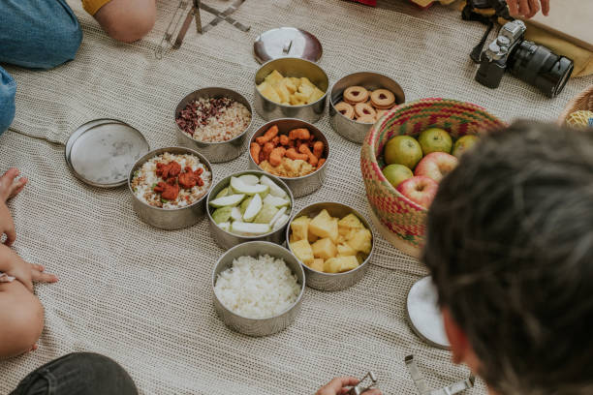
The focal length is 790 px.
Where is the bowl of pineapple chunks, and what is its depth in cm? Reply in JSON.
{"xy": [330, 245], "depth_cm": 118.6}
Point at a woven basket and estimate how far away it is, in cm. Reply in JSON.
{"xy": [411, 123], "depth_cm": 127.1}
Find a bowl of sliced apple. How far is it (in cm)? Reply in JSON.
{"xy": [249, 208], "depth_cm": 121.6}
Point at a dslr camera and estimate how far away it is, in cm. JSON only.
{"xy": [523, 61], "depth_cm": 143.3}
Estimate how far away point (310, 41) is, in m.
1.51
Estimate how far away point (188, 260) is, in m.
1.23
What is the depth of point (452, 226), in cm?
73.4
